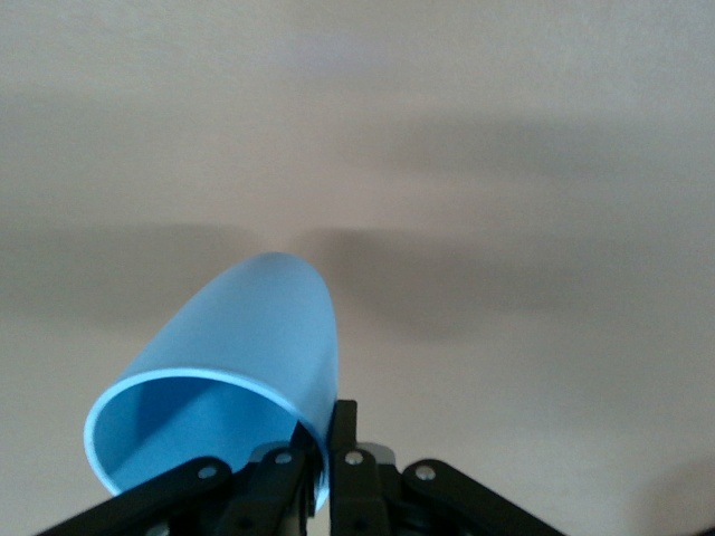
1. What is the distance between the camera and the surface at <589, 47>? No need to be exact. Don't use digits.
Twenty-five centimetres
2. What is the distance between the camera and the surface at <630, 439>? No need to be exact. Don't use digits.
Thirty-nine centimetres
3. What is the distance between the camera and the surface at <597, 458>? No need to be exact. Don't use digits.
Forty centimetres
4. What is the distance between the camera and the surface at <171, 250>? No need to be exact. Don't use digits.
Twenty-nine centimetres
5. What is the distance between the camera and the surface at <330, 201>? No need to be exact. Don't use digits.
Twenty-eight centimetres
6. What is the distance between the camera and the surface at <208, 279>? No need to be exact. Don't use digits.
Thirty centimetres
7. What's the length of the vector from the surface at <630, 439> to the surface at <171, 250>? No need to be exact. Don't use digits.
Forty-two centimetres
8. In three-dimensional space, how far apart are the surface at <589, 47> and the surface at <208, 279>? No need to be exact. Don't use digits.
Twenty-eight centimetres
